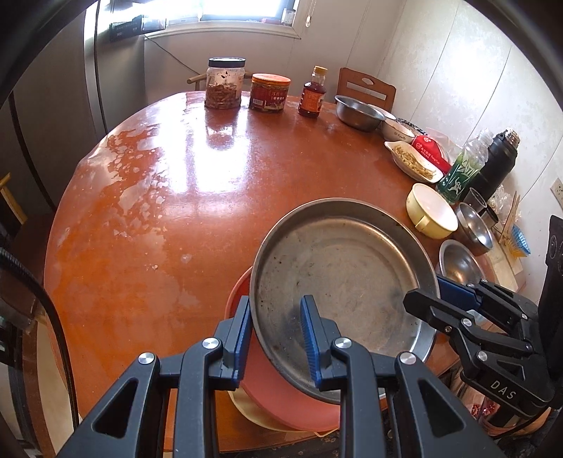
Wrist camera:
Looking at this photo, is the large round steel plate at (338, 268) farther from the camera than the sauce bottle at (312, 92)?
No.
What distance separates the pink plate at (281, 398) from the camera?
In camera coordinates, the pink plate at (281, 398) has a depth of 12.5 centimeters.
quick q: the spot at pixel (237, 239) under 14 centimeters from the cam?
No.
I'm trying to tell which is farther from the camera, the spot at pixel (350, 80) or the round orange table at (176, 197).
Of the spot at pixel (350, 80) and the round orange table at (176, 197), the one with the larger depth is the spot at pixel (350, 80).
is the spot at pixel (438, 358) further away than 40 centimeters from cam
No.
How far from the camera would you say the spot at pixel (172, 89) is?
The spot at pixel (172, 89) sits 94.1 centimeters from the camera.
